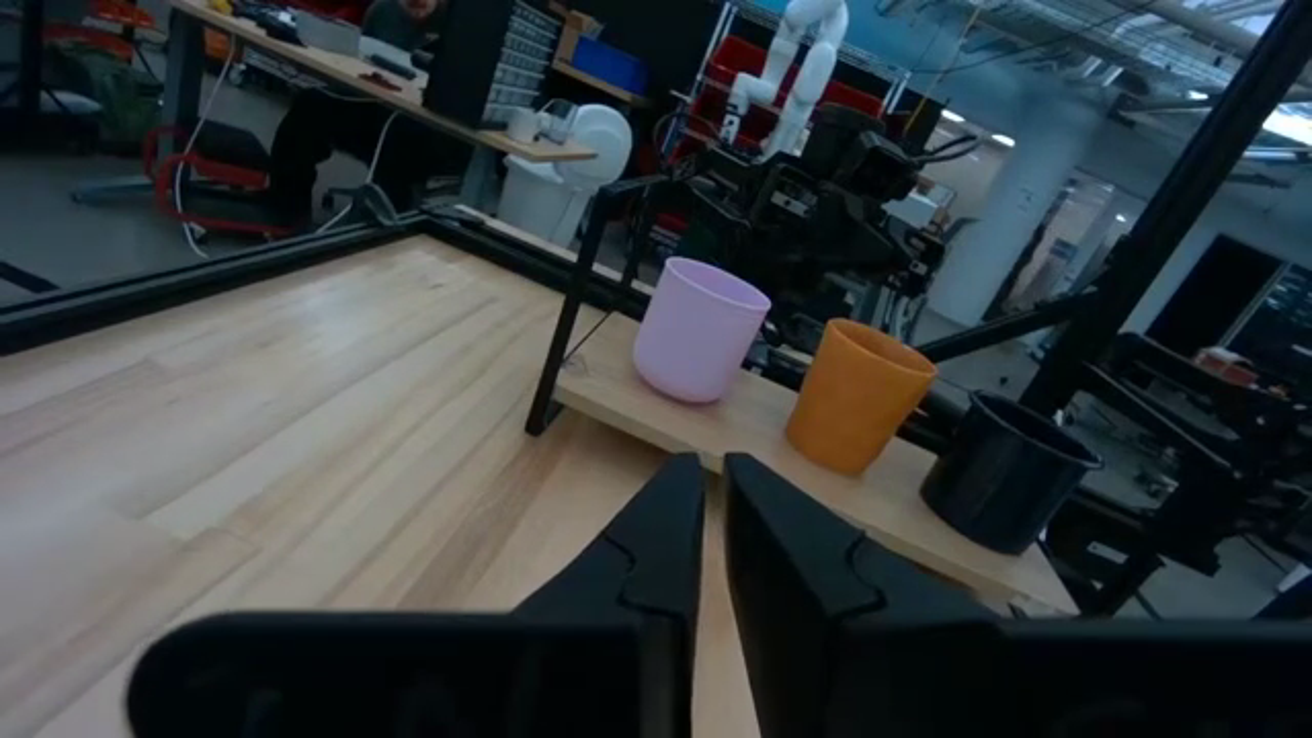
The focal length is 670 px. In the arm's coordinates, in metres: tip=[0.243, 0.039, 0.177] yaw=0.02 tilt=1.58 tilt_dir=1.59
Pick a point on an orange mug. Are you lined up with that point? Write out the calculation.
Orange mug: at (868, 380)
Where the gripper would land if it went straight down: below the image
Gap right in the image ≈ 0.171 m
Gap up in the image ≈ 0.356 m
Image right, in the arm's axes = (cos(yaw), sin(yaw)) = (cos(0.02), sin(0.02)) = (1.000, 0.020)
Image up, in the arm's axes = (-sin(yaw), cos(yaw)) = (-0.020, 1.000)
Move = gap right * image right + gap up * image up = 0.171 * (1.000, 0.020) + 0.356 * (-0.020, 1.000) = (0.164, 0.359) m
New position = tip + move = (0.243, 0.039) + (0.164, 0.359) = (0.407, 0.398) m
Distance to move = sqrt(0.164^2 + 0.359^2) = 0.395 m
Lined up (within 0.02 m)? 0.395 >= 0.02, so no
